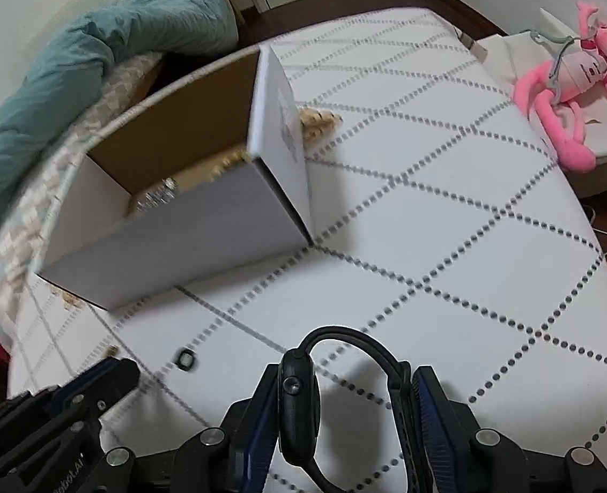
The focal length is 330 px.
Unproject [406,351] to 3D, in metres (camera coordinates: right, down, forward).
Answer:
(0.045, 0.046, 0.136)

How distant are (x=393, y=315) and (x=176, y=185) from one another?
0.657ft

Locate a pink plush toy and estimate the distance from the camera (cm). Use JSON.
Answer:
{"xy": [582, 75], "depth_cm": 40.2}

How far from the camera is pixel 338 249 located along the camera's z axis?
6.86 inches

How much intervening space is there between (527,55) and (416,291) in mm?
753

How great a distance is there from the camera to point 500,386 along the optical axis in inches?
4.42

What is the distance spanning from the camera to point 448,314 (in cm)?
13.7

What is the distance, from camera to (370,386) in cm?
13.4

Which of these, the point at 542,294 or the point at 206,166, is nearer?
the point at 542,294

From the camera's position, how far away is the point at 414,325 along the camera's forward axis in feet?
0.461

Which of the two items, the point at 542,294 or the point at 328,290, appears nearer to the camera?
the point at 542,294

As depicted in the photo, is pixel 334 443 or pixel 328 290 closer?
pixel 334 443

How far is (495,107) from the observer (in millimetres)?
188

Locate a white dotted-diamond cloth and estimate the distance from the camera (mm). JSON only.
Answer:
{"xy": [459, 225], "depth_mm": 156}

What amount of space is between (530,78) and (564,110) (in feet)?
0.311

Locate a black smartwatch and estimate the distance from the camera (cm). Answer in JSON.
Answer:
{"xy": [301, 416], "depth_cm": 8.7}

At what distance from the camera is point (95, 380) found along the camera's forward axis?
0.441 ft

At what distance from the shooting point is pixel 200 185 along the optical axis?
132mm

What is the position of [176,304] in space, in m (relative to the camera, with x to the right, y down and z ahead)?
(-0.081, 0.035, 0.197)

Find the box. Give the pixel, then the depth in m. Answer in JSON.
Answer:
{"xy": [180, 241], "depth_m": 0.164}

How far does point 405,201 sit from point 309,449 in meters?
0.136
